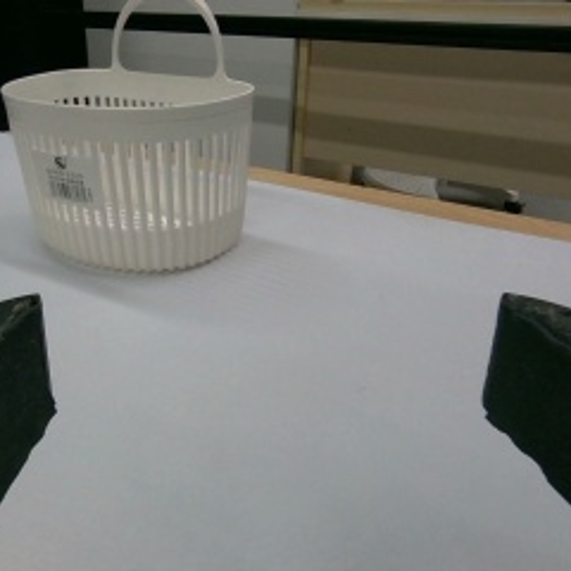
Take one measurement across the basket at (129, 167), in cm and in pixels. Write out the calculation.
True size ≈ 14.1 cm
Edge pixels: (23, 170), (250, 110)
Size in pixels = √((250 − 23)² + (170 − 110)²) = 235 px
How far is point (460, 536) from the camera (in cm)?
16.8
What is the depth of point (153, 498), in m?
0.180
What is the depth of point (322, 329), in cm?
26.9
